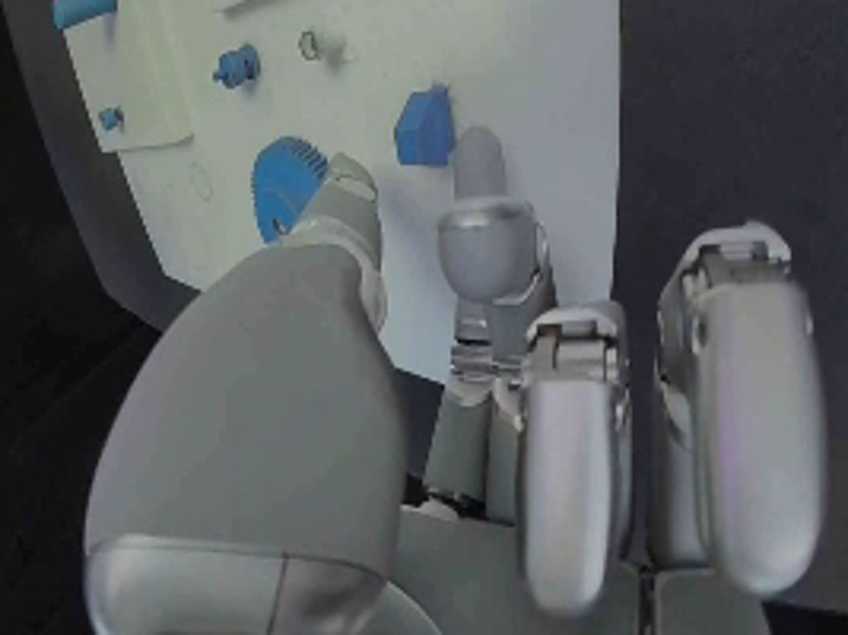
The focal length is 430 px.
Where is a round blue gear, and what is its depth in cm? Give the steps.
Pixel: (290, 169)
Endpoints: (258, 217), (308, 143)
Span in the image = sqrt((308 - 258)^2 + (217 - 143)^2) = 89 px
Real span: about 4.2 cm
Depth = focal length * real span / span in the image = 430 * 4.2 / 89 = 20.3 cm
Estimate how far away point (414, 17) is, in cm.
14.0
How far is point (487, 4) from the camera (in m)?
0.125
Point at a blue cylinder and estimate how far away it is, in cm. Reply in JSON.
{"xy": [93, 1], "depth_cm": 19.3}
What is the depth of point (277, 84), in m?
0.188
